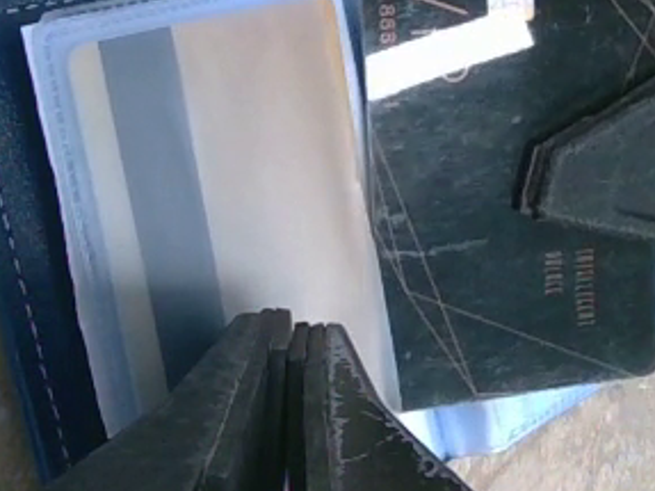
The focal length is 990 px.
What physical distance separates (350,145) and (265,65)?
0.86 inches

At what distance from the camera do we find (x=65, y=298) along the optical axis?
132 millimetres

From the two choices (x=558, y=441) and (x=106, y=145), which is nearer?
(x=106, y=145)

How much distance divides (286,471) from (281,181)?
0.242ft

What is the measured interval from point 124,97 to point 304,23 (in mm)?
36

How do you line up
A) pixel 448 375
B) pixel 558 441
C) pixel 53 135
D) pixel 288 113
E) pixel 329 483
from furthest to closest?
1. pixel 558 441
2. pixel 448 375
3. pixel 288 113
4. pixel 53 135
5. pixel 329 483

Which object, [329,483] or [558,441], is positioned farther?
[558,441]

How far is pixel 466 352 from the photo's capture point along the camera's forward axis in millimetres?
178

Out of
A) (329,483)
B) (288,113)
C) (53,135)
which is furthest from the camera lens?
(288,113)

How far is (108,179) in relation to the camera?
132mm

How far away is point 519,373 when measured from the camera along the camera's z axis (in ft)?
0.597

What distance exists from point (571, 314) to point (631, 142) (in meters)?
0.035

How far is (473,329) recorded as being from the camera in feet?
0.582

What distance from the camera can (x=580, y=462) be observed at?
0.236 metres

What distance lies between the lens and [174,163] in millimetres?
140

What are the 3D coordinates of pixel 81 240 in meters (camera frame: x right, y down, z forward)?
(-0.033, -0.001, 0.131)

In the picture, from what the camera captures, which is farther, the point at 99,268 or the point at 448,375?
the point at 448,375

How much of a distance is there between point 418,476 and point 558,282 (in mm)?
100

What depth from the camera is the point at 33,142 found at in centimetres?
12.7

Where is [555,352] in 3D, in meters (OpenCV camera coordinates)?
(0.042, 0.019, 0.183)

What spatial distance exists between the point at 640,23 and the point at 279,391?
0.321 feet

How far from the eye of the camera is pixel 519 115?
170mm

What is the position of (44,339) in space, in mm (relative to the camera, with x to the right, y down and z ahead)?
(-37, 12, 131)
